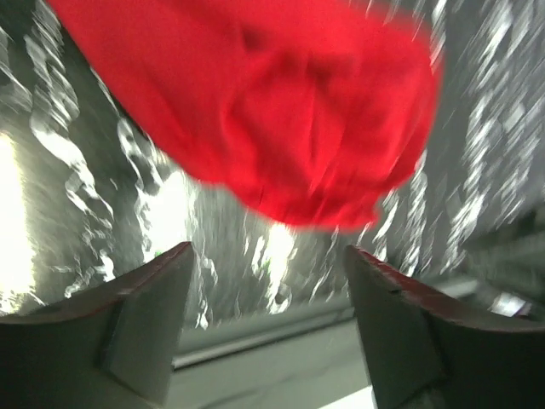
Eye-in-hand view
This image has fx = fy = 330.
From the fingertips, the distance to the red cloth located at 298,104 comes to 161 millimetres.
